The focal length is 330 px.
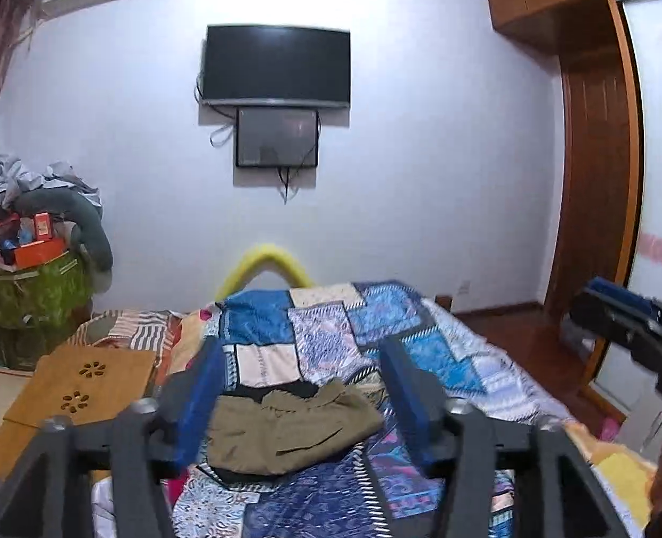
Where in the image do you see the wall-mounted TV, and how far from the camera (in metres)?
(277,65), 1.350 metres

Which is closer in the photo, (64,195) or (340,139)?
(64,195)

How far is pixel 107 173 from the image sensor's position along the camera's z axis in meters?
1.341

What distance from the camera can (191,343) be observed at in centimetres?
82.9

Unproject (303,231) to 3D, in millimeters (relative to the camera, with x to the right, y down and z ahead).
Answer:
(-146, -196, 1702)

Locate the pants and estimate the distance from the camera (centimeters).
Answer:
(288, 431), 51.9 centimeters

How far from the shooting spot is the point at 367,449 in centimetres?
45.4

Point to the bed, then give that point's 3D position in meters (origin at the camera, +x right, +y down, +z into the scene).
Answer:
[354, 519], at (0.037, 0.307, 0.316)

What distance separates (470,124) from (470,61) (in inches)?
17.21

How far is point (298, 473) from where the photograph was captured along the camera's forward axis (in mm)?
455

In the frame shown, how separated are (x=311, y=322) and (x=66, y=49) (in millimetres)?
1942

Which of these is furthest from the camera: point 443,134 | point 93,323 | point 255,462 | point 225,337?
point 443,134

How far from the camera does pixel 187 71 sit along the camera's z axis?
4.270 feet

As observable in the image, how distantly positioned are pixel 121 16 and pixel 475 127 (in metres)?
2.191

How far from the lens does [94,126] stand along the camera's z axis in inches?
49.02

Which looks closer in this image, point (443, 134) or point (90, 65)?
point (90, 65)

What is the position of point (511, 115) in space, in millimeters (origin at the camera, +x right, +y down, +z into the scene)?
(1264, -1028, 1819)

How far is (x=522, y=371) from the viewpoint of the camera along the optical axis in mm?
731

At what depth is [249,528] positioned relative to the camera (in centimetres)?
33.9

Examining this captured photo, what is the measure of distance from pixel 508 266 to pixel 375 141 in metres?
1.361
